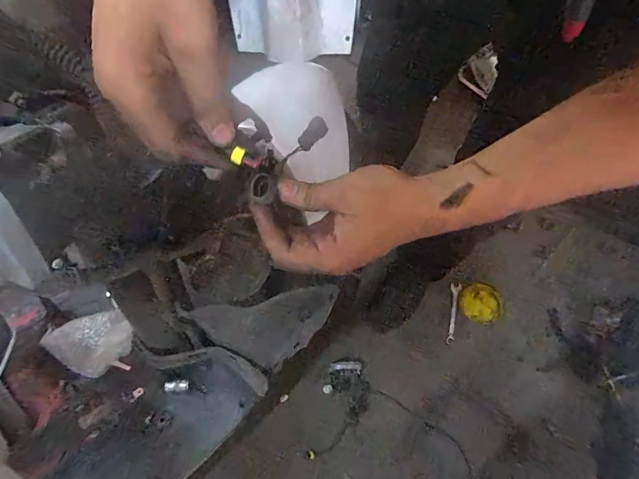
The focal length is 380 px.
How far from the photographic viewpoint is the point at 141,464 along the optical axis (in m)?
0.587

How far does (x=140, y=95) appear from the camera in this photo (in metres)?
0.214

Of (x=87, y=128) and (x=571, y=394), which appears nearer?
(x=87, y=128)

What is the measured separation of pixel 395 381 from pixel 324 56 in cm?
99.7

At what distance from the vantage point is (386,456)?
0.887 meters

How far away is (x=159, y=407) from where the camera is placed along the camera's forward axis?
62.9 centimetres

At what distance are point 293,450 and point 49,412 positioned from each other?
0.506m

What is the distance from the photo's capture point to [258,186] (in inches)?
10.82

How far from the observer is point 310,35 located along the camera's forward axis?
118.9cm

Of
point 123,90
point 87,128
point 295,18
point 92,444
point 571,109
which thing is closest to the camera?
point 123,90

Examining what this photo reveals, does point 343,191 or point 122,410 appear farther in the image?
point 122,410

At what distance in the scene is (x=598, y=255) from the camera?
102.7 cm

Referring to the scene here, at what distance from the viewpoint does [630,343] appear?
922 millimetres

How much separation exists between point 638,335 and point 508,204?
0.973 metres

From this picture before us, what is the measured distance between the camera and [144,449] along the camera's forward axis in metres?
0.598

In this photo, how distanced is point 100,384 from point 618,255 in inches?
47.52

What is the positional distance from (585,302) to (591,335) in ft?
0.281

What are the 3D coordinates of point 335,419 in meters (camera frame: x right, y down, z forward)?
(0.038, 0.426, 0.908)

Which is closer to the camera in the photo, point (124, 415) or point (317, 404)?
point (124, 415)

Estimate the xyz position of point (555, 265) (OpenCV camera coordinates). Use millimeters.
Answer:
(630, 69, 1029)

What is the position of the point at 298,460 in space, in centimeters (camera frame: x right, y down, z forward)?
(-4.6, 49.1, 85.4)

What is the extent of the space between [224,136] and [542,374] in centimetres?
101.3

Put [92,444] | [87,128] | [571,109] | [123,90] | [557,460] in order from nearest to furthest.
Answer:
[123,90]
[571,109]
[87,128]
[92,444]
[557,460]
